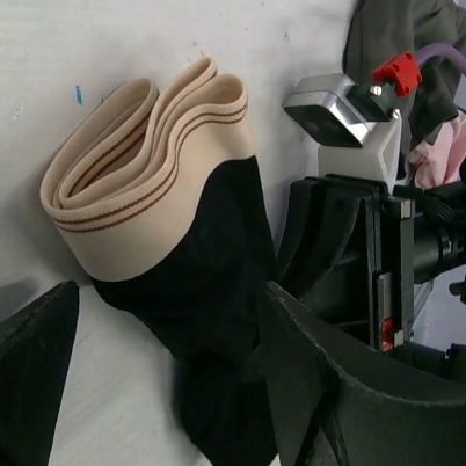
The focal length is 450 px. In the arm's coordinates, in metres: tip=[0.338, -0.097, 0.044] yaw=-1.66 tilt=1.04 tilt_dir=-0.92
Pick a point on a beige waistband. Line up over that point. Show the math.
Beige waistband: pixel (123, 183)
Going straight down, the gripper lands at: (145, 278)
Error right in the picture ≈ -0.007 m
Error up in the picture ≈ 0.034 m
Picture right, in the arm's axes = (cos(yaw), sin(yaw)) = (cos(-1.66), sin(-1.66)) = (-0.089, -0.996)
Picture up, in the arm's axes = (-sin(yaw), cos(yaw)) = (0.996, -0.089)
Move = error right × picture right + error up × picture up = -0.007 × (-0.089, -0.996) + 0.034 × (0.996, -0.089) = (0.034, 0.004) m
Goal = tip + move = (0.338, -0.097) + (0.034, 0.004) = (0.372, -0.093) m
Distance to move = √(0.034² + 0.004²) = 0.034 m
Lined up before the move (within 0.02 m)? 0.034 ≥ 0.02, so no
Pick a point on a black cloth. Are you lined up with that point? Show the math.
Black cloth: pixel (407, 13)
Going straight down, the gripper lands at: (145, 278)
Error right in the picture ≈ 0.280 m
Error up in the picture ≈ 0.128 m
Picture right, in the arm's axes = (cos(yaw), sin(yaw)) = (cos(-1.66), sin(-1.66)) = (-0.089, -0.996)
Picture up, in the arm's axes = (-sin(yaw), cos(yaw)) = (0.996, -0.089)
Move = error right × picture right + error up × picture up = 0.280 × (-0.089, -0.996) + 0.128 × (0.996, -0.089) = (0.103, -0.290) m
Goal = tip + move = (0.338, -0.097) + (0.103, -0.290) = (0.441, -0.387) m
Distance to move = √(0.103² + (-0.290)²) = 0.308 m
Lined up (within 0.02 m)? 0.308 ≥ 0.02, so no
